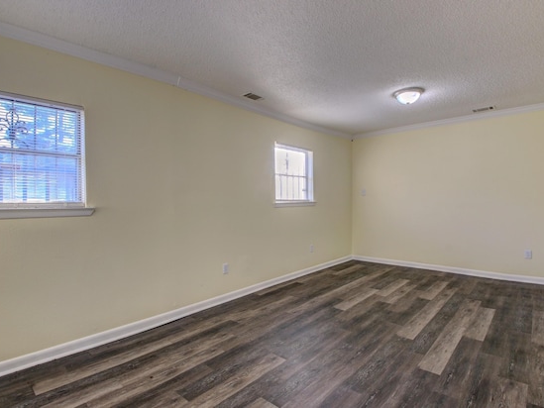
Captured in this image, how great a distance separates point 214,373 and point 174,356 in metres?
0.44

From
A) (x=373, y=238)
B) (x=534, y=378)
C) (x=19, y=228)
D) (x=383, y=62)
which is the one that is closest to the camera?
(x=534, y=378)

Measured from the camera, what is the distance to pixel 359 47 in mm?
2381

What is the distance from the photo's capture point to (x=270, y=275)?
4.06 metres

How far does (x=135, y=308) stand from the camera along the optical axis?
2.77 m

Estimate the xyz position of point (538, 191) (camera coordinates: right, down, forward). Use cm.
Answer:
(368, -17, 378)

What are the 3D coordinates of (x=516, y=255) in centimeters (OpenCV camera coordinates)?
(352, 73, 396)

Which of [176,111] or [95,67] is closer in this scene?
[95,67]

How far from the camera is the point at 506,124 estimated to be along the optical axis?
3.98 meters

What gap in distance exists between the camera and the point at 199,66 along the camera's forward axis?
2793 millimetres

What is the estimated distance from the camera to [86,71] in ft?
8.24

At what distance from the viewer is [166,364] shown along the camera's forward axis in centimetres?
219

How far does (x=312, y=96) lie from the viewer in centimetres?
351

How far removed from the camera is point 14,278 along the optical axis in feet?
7.22

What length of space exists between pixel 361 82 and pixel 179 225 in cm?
248

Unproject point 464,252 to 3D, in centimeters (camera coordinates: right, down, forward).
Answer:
(305, 76, 441)

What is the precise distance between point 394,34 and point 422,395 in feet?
8.36

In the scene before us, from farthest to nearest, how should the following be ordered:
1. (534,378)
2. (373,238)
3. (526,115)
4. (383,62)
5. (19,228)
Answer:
(373,238) → (526,115) → (383,62) → (19,228) → (534,378)

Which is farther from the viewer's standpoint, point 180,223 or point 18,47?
point 180,223

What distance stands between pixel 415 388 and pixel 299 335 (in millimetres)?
1033

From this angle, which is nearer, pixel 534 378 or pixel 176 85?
pixel 534 378

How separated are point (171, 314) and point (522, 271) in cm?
469

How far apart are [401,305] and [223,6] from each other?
3.29 metres
